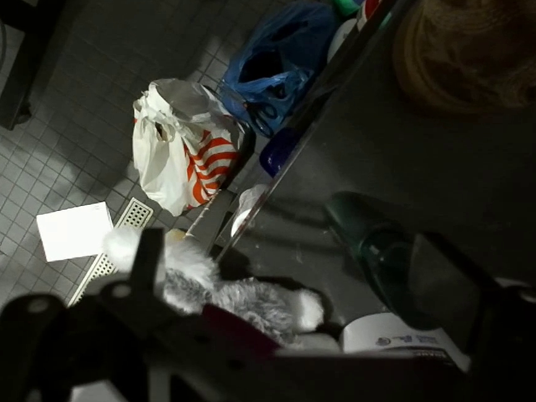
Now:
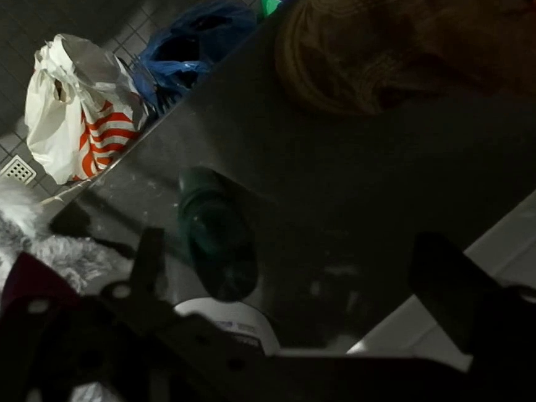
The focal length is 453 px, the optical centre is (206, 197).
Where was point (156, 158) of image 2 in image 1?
[297, 193]
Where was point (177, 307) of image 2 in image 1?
[346, 330]
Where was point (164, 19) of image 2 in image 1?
[238, 37]
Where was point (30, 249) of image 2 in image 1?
[212, 300]
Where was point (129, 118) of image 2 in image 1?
[228, 140]
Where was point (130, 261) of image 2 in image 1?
[296, 293]
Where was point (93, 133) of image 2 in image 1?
[198, 162]
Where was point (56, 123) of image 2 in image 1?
[162, 161]
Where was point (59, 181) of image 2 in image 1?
[175, 213]
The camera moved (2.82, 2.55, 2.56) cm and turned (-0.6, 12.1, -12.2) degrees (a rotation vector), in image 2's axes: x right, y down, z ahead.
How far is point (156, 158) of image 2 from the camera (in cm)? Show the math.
In image 1: (297, 193)
Lens distortion: small
Corrected for the turn = (297, 193) rotated by (0.6, -12.1, 12.2) degrees = (200, 197)
Parallax in x = 200 - 156 = 44 px
Pixels from centre = 200 - 206 = -6 px
Depth = (focal length · move right - pixels from centre · move ahead) / parallax = (453 · 2.82 - (-6) · 2.56) / 44 = (1277.46 - (-15.36)) / 44 = 1292.82 / 44 = 29.4 cm
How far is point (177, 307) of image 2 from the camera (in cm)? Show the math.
In image 1: (346, 330)
Lens distortion: small
Corrected for the turn = (346, 330) rotated by (0.6, -12.1, 12.2) degrees = (218, 336)
Parallax in x = 218 - 177 = 41 px
Pixels from centre = 218 - 206 = 12 px
Depth = (focal length · move right - pixels from centre · move ahead) / parallax = (453 · 2.82 - 12 · 2.56) / 41 = (1277.46 - 30.72) / 41 = 1246.74 / 41 = 30.4 cm
